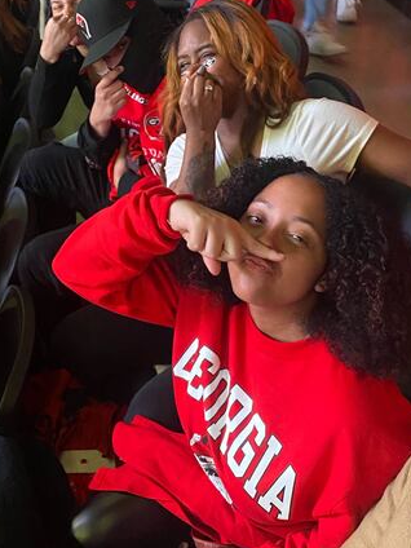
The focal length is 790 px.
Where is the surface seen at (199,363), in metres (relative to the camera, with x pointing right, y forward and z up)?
(-0.01, 1.34, -0.15)

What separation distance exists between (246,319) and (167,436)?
0.93 feet

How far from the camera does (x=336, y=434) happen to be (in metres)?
1.16

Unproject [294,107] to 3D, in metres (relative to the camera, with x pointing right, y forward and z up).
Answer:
(0.19, 1.66, 0.35)

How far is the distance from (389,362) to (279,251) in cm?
23

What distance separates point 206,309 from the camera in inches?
53.9

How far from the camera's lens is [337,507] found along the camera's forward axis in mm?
1172

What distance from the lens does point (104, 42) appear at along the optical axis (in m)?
1.99

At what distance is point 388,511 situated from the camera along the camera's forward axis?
107 cm

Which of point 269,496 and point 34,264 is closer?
point 269,496

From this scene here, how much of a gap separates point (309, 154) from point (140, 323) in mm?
538

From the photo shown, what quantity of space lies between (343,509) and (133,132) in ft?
4.25

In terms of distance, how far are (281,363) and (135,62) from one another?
108 cm

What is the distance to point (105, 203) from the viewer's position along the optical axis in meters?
2.30

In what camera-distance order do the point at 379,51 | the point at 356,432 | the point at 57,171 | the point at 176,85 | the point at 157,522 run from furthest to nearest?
the point at 379,51 > the point at 57,171 > the point at 176,85 > the point at 157,522 > the point at 356,432

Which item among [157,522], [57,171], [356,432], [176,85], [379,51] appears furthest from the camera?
[379,51]

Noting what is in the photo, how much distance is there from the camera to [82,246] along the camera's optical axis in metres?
1.45

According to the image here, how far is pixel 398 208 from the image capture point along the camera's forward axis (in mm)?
1566

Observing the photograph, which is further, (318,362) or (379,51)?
(379,51)

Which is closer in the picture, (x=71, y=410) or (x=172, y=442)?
(x=172, y=442)

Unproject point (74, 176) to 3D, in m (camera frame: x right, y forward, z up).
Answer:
(-0.39, 2.31, 0.29)

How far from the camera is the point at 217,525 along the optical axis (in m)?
1.35

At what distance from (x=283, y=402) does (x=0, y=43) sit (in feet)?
7.37
